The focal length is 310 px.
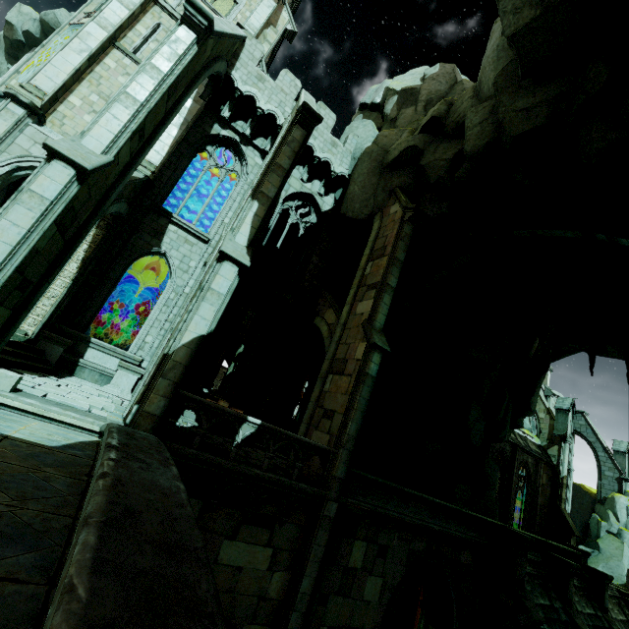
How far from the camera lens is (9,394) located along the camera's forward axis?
624 cm

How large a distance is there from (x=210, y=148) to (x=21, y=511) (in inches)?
658

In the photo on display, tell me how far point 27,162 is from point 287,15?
17886 mm

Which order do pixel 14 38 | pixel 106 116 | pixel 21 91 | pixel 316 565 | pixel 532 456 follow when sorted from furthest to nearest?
1. pixel 532 456
2. pixel 14 38
3. pixel 21 91
4. pixel 316 565
5. pixel 106 116

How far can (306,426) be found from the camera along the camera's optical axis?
11836mm

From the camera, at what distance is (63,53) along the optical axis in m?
12.2

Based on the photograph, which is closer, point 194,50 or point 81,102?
point 194,50

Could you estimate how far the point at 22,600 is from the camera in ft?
5.36

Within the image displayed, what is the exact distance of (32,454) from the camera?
3.27 meters

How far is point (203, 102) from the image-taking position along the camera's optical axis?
48.9ft

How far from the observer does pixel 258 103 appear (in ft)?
51.0

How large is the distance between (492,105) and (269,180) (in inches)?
331

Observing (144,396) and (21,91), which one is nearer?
(144,396)

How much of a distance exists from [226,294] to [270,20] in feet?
65.6

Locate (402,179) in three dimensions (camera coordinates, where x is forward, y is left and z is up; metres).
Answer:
(15.36, -4.30, 6.60)

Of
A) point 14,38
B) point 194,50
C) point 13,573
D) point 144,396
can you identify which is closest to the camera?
point 13,573

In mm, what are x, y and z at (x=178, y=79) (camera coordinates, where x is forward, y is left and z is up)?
(9742, 4217, 7291)

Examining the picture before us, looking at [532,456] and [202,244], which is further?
[532,456]

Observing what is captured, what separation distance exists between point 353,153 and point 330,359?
41.0ft

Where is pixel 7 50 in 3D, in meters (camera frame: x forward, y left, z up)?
(18.86, 18.42, 15.82)

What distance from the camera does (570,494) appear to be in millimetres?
32594

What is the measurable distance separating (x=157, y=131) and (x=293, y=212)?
8.03 m

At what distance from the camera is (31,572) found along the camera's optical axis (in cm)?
182
